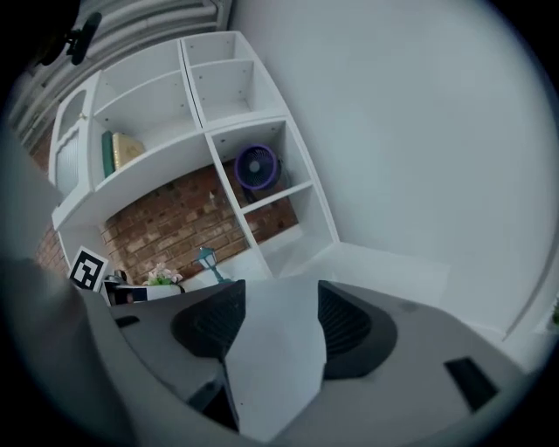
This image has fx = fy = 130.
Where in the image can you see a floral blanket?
floral blanket not visible
